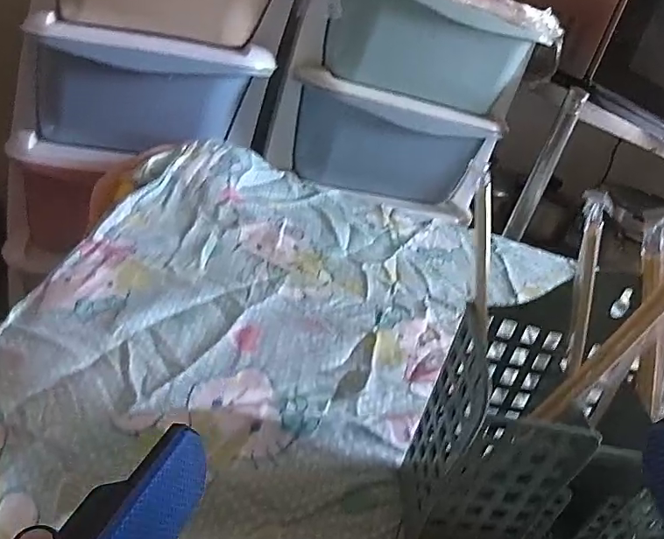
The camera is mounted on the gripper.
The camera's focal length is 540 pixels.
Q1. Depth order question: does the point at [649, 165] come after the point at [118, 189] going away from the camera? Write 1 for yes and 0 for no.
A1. 1

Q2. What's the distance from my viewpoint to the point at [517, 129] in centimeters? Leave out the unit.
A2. 116.3

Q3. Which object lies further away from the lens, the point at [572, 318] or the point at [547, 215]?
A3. point at [547, 215]

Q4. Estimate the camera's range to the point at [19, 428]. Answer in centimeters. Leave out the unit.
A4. 25.1

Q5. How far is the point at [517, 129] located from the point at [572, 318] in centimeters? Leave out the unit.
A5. 102.2

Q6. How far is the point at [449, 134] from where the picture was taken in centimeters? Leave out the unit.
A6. 73.0

